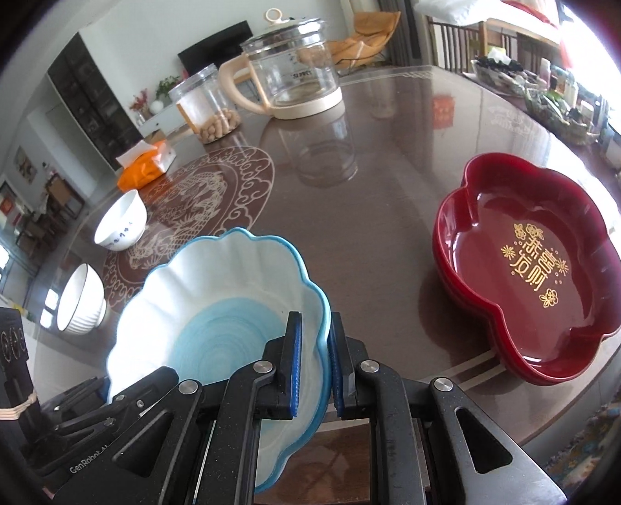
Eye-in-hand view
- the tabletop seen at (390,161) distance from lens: 26.1 centimetres.
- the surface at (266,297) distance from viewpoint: 16.8 centimetres.
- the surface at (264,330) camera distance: 15.9 centimetres.
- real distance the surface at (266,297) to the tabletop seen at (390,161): 20.9 centimetres.
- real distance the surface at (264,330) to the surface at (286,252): 6.0 centimetres.
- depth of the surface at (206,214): 30.2 centimetres.
